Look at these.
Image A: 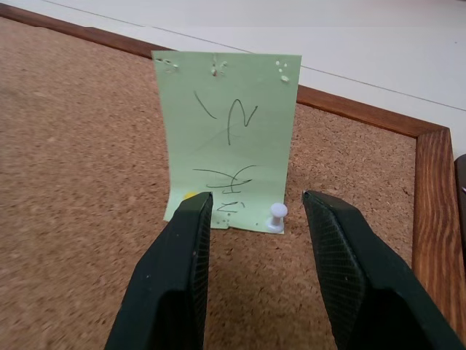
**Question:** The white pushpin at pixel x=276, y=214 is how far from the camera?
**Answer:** ~11.7 cm

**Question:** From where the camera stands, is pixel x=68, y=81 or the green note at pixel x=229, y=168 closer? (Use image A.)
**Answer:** the green note at pixel x=229, y=168

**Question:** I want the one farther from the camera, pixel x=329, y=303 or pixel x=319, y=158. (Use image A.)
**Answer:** pixel x=319, y=158

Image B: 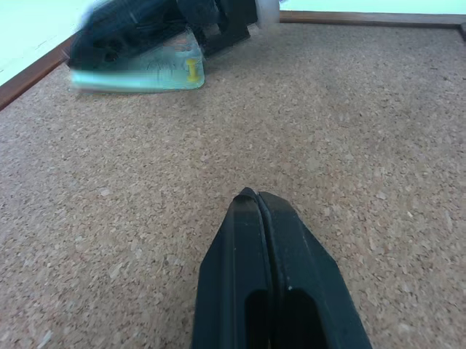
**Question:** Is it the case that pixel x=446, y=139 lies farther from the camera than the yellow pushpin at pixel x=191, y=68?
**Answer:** no

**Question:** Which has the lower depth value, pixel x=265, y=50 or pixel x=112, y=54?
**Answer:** pixel x=112, y=54

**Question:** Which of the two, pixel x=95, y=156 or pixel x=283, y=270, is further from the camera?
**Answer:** pixel x=95, y=156

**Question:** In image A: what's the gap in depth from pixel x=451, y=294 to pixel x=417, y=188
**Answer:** ~3.5 cm

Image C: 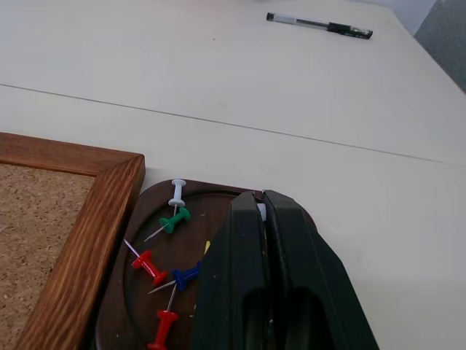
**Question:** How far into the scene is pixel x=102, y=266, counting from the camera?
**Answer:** ~11.6 cm

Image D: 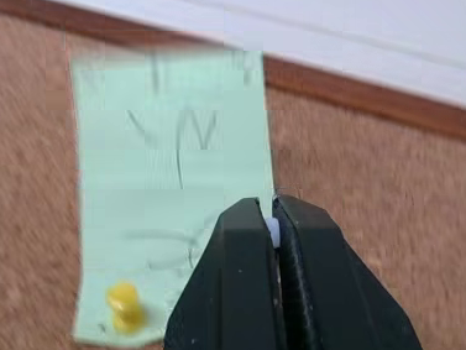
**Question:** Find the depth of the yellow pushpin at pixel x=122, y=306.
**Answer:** ~10.9 cm

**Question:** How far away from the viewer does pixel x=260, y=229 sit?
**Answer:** ~8.4 cm

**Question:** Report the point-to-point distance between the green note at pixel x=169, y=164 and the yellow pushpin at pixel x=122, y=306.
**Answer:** ~3.7 cm

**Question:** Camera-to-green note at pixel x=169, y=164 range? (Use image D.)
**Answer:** ~12.4 cm

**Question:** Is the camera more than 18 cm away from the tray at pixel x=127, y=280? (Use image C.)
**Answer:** no

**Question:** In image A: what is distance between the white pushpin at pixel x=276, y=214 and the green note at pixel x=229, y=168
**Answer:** ~2.8 cm

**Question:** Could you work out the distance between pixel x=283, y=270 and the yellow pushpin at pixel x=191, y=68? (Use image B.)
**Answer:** ~14.3 cm

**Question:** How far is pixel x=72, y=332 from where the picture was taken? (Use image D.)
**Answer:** ~11.2 cm

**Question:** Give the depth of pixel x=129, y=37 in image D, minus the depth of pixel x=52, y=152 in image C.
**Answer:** 5.1 cm

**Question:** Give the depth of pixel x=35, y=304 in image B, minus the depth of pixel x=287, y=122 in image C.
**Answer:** -13.9 cm

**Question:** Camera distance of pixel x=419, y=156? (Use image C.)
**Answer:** ~23.1 cm

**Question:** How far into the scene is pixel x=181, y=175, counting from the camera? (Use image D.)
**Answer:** ~12.3 cm

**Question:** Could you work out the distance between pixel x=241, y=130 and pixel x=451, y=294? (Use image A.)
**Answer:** ~10.0 cm

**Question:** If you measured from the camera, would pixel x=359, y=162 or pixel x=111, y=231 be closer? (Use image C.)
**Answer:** pixel x=111, y=231

